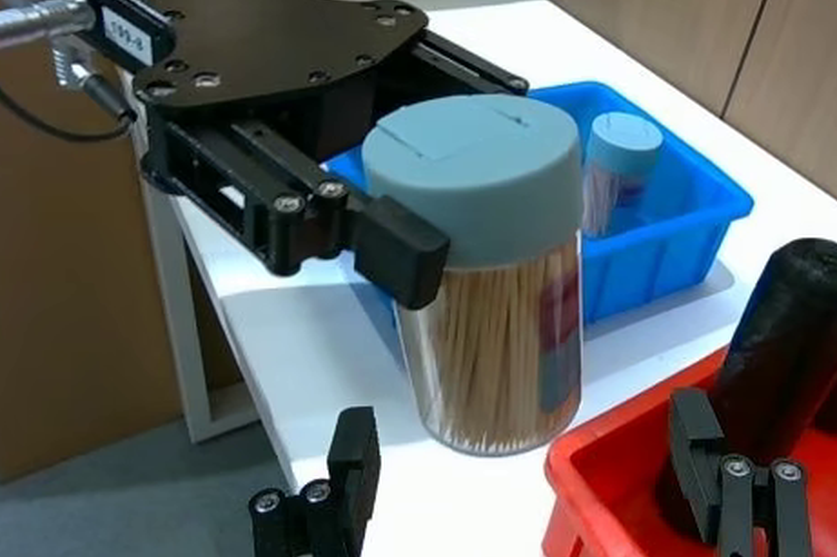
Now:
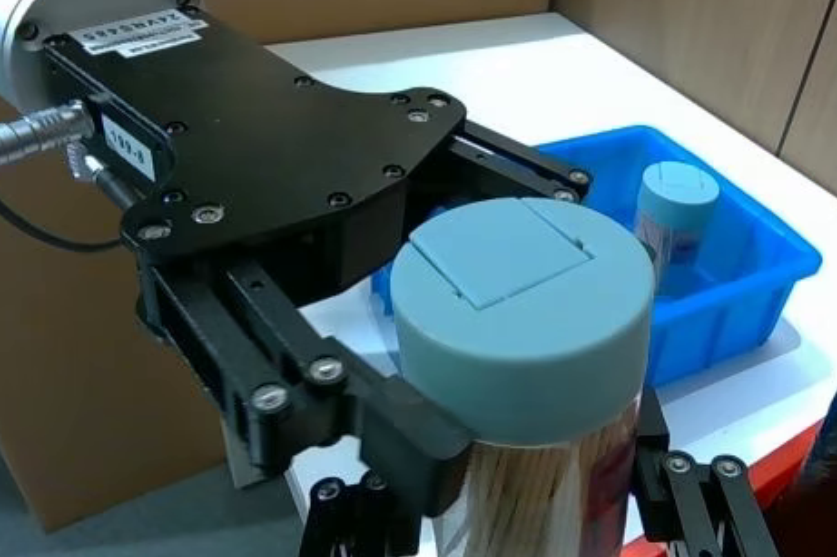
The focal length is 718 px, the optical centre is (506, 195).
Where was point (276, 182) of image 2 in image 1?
[265, 60]
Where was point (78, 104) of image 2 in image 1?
out of view
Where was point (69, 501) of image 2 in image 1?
[23, 453]
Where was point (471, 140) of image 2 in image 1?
[429, 46]
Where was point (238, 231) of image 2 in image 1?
[236, 94]
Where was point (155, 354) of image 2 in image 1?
[112, 306]
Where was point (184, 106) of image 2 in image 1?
out of view
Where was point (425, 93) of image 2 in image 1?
[392, 4]
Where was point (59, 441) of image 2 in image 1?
[13, 392]
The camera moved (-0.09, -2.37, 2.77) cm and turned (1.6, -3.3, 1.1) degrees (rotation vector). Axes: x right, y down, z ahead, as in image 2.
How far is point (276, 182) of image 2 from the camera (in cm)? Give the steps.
Same point in image 1: (265, 60)
Lens distortion: small
Corrected for the turn = (265, 60) rotated by (-1.6, 3.3, -1.1) degrees = (309, 87)
Shift in y = 87 − 182 = -95 px
Pixels from centre = 87 − 195 = -108 px
Depth = (focal length × move down − pixels from centre × move ahead) ÷ shift = (718 × (-2.37) − (-108) × 2.77) ÷ (-95) = (-1701.66 − (-299.16)) ÷ (-95) = -1402.5 ÷ (-95) = 14.8 cm
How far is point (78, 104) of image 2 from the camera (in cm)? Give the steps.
Same point in image 1: out of view, so can't triangulate
Depth ≈ 16.8 cm
